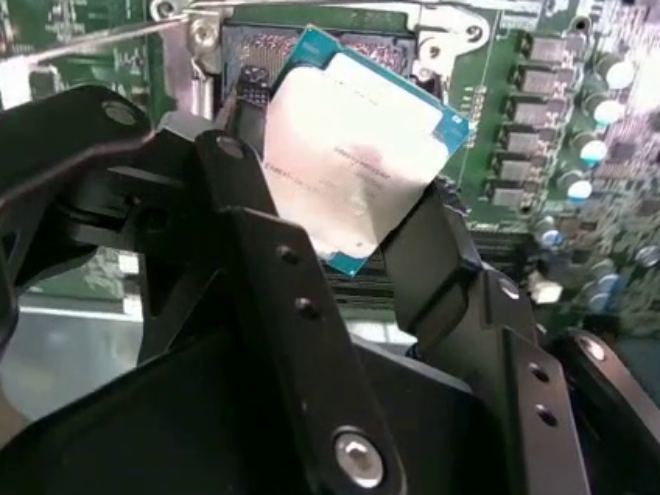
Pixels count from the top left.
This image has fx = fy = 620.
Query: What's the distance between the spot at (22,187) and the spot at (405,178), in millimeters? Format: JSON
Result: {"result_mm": 91}
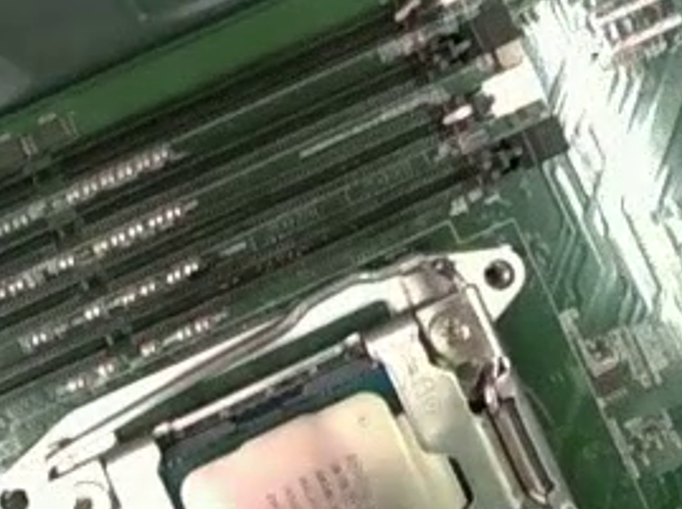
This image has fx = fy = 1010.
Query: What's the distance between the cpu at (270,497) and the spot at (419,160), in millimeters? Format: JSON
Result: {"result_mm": 63}
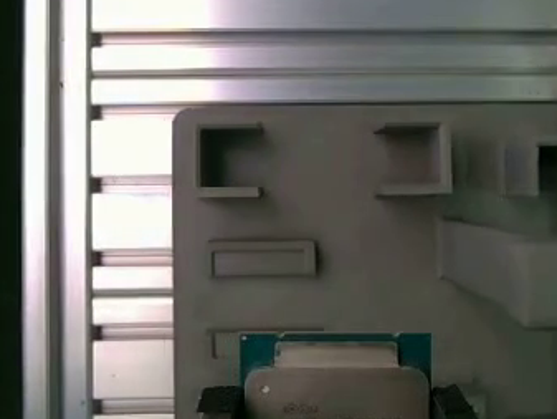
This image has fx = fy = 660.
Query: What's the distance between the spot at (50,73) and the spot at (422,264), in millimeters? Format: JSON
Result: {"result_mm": 227}
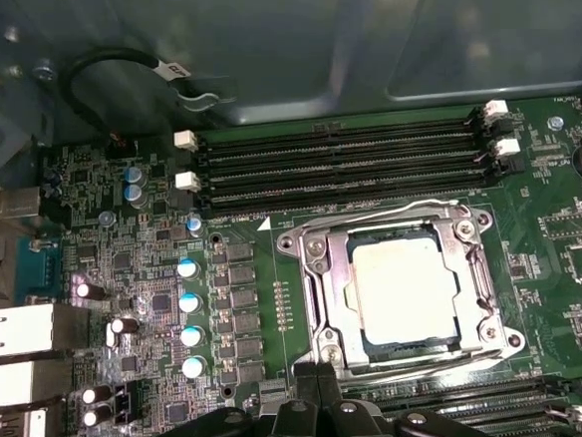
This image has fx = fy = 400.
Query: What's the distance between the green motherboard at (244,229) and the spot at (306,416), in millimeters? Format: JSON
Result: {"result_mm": 96}
